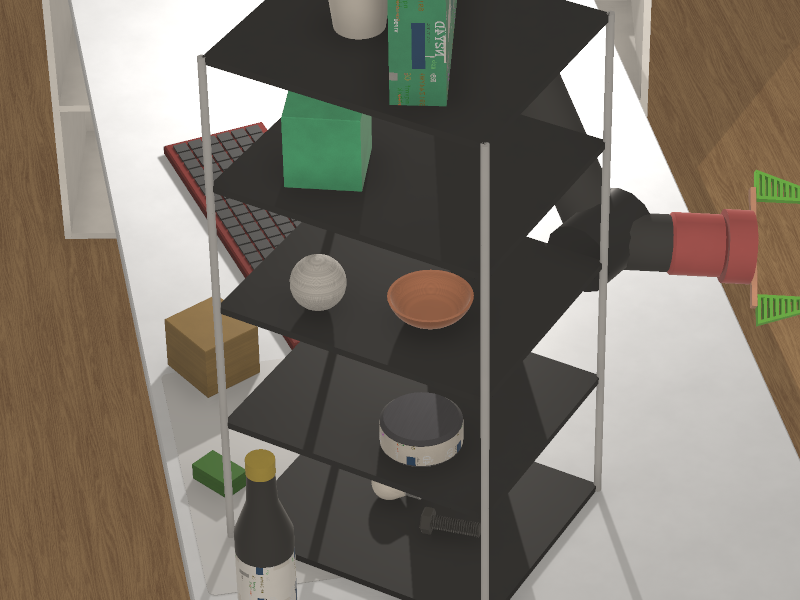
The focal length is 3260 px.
Determine the distance from the bowl located at (430, 298) to the ball located at (318, 282). Reply in plain English. Best guess: 0.12 m.
If I'm looking through this camera, how far away is the box located at (324, 145)? Reply in plain English. Somewhere near 3.13 m.
Tell me how far it is between the block located at (214, 474) and the spot at (697, 383). Reply in plain English. Around 0.56 m, point to point.
depth of the ball located at (318, 282)
Reply in plain English. Looks like 3.21 m.
